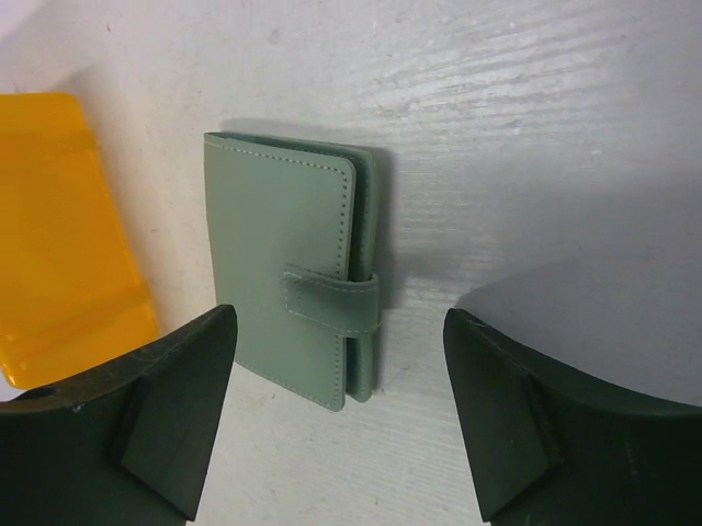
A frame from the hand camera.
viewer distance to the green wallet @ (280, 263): 6.4 inches
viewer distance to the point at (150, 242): 9.3 inches
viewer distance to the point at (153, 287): 9.9 inches
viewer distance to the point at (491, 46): 4.5 inches
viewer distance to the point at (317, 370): 6.8 inches
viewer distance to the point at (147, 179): 8.5 inches
